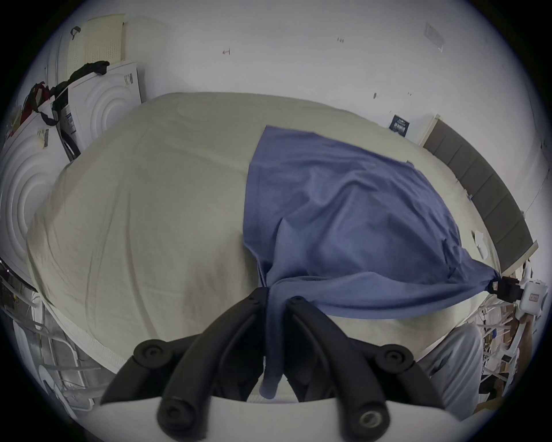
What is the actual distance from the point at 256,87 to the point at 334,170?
2.922 feet

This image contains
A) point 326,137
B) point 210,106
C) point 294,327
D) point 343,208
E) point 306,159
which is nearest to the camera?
point 294,327

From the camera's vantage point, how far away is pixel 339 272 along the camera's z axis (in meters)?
0.19

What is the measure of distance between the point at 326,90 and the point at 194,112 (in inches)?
31.74

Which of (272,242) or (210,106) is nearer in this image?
(272,242)

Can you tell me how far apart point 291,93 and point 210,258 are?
1.05 meters

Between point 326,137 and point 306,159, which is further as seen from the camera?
point 326,137

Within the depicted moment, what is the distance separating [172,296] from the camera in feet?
0.48

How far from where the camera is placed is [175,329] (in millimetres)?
126

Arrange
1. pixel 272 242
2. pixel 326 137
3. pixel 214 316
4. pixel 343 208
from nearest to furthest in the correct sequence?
pixel 214 316 → pixel 272 242 → pixel 343 208 → pixel 326 137

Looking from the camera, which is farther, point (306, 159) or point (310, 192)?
point (306, 159)

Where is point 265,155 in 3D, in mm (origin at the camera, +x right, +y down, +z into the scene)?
(-23, -132, 308)

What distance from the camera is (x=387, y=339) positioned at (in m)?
0.14

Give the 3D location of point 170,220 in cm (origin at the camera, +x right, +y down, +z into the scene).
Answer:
(-15.0, -0.2, 19.9)

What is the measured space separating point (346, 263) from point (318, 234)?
0.177 feet

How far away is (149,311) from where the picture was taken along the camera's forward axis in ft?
0.42

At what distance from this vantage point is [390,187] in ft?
1.00

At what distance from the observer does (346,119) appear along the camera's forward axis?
2.078 ft

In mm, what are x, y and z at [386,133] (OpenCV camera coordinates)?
(605, -484, 681)

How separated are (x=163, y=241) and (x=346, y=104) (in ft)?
3.90

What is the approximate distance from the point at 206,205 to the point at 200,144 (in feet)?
0.60

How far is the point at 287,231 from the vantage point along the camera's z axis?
0.676 ft

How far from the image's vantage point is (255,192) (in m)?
0.25
